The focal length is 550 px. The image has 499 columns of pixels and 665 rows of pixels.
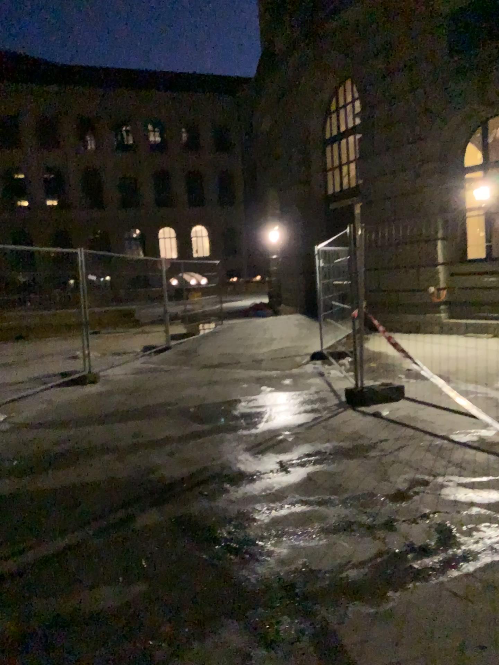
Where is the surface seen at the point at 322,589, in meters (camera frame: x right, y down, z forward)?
(0.33, 1.19, 2.50)

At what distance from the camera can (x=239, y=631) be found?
224cm

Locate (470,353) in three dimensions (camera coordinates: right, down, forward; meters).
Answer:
(1.92, 0.24, 4.79)

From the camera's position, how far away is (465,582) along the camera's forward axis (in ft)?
8.23

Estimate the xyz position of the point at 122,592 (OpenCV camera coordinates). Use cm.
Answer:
(-58, 122, 253)

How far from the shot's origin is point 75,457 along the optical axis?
447 centimetres

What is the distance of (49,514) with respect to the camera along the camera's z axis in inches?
135

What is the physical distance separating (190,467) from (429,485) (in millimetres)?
1715

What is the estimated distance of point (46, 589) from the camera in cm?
257

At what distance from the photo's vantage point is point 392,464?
4000mm

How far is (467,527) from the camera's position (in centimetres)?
303

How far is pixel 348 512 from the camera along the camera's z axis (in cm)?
329

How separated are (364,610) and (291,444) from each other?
2282 mm

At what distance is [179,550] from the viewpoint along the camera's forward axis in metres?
2.91

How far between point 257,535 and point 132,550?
67cm
